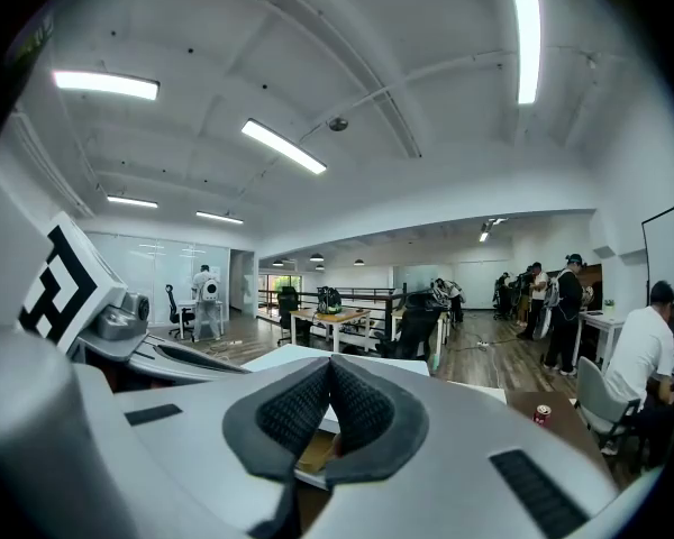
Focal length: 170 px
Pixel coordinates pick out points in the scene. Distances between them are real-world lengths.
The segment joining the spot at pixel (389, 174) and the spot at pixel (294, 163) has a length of 1.83 metres.
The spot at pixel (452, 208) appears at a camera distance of 2.19 metres.
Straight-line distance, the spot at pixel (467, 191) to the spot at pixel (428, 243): 2.61 metres.
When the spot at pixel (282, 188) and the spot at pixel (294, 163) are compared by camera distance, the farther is the spot at pixel (282, 188).
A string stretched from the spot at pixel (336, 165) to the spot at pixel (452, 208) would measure 2.26 metres.
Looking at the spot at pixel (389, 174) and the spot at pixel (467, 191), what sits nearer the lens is the spot at pixel (467, 191).
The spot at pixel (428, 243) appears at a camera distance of 4.52 metres.
